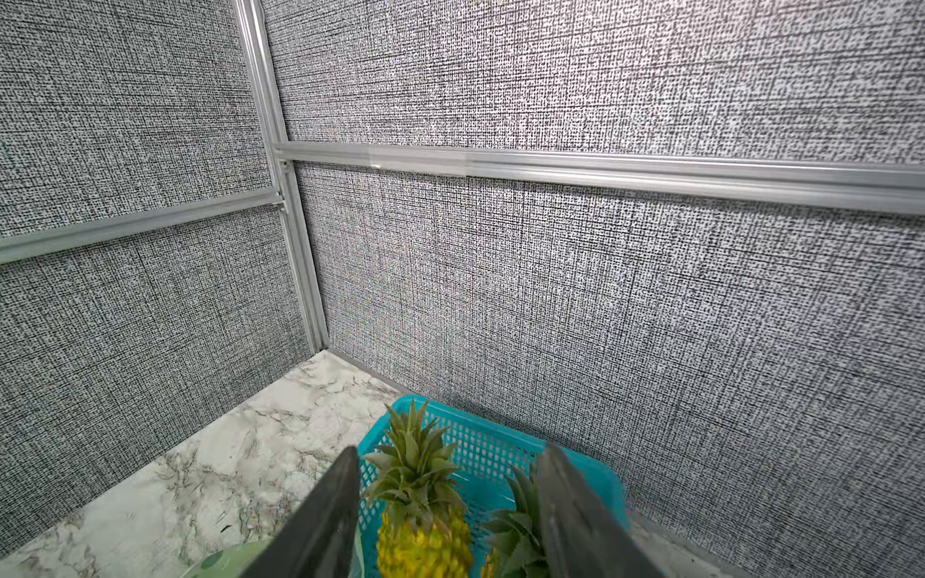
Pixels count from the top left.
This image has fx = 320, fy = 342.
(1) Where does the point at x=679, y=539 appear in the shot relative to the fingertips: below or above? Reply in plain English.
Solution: In the shot, the point at x=679, y=539 is below the fingertips.
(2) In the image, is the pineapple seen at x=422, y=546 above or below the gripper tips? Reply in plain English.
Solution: The pineapple seen at x=422, y=546 appears below the gripper tips in the image.
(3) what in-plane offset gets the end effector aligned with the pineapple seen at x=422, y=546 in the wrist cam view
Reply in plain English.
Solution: The planar move that aligns the end effector with the pineapple seen at x=422, y=546 is 3.2 cm to the left and 29.8 cm down.
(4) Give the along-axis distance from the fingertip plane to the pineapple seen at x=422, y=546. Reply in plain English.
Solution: In the pointing direction, the distance still to close between the jaws and the pineapple seen at x=422, y=546 is 12.5 cm.
